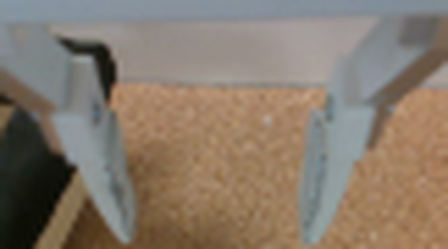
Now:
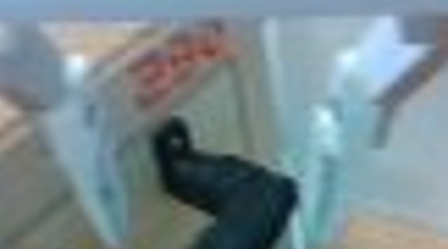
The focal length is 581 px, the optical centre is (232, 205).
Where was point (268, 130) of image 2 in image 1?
out of view
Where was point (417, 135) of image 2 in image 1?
out of view
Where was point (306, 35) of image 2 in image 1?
out of view
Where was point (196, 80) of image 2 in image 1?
out of view
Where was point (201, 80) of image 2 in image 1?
out of view
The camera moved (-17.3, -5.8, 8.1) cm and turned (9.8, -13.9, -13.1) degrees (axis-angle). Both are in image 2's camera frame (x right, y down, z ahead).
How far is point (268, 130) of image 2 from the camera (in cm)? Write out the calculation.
Same point in image 1: out of view, so can't triangulate
Depth ≈ 38.8 cm
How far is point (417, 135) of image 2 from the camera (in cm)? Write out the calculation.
Same point in image 1: out of view, so can't triangulate
Depth ≈ 40.9 cm
